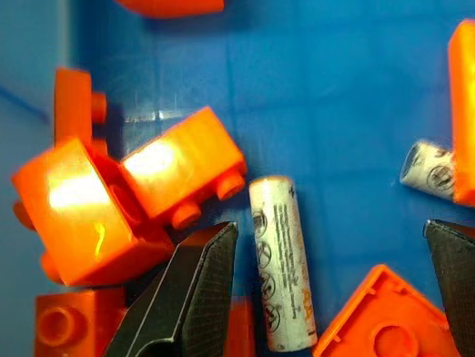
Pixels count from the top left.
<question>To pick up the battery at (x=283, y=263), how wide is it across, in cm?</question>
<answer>1.4 centimeters</answer>
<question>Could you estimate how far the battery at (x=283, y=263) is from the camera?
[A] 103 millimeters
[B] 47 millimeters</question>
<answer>[A] 103 millimeters</answer>
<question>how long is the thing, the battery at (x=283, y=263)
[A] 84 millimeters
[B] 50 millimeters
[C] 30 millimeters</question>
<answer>[B] 50 millimeters</answer>
